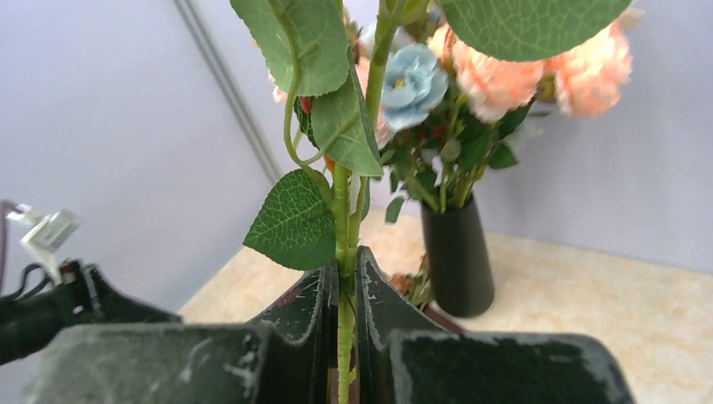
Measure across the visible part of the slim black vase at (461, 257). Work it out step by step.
True span ≈ 8.4 cm
Endpoints: (429, 263), (487, 253)
Span in the image = √((487 - 429)² + (263 - 253)²) = 59 px
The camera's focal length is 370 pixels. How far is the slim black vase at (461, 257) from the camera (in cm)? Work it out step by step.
Depth = focal length · true span / span in the image = 370 · 8.4 / 59 = 52.7 cm
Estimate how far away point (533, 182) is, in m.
0.593
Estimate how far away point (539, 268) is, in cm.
60.9
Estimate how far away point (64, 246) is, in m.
0.661
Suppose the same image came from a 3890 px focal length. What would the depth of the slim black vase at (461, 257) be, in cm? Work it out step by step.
Depth = focal length · true span / span in the image = 3890 · 8.4 / 59 = 553.8 cm
